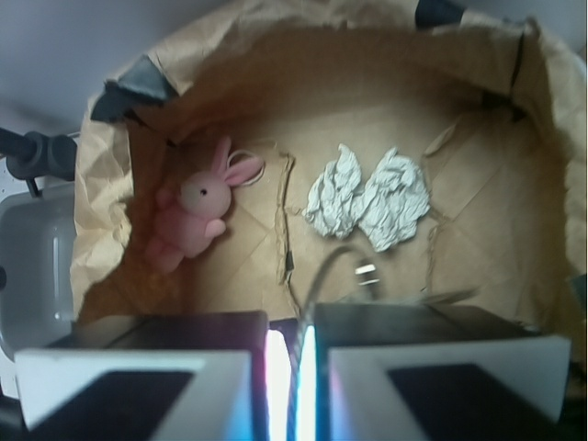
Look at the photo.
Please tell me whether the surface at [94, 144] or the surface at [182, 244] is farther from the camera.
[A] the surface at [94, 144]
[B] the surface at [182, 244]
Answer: B
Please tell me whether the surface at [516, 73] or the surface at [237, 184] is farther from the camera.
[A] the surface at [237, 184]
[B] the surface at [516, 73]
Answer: A
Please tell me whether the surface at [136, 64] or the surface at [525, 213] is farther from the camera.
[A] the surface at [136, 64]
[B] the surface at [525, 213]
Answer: B
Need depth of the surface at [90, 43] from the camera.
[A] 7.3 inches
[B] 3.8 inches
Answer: A
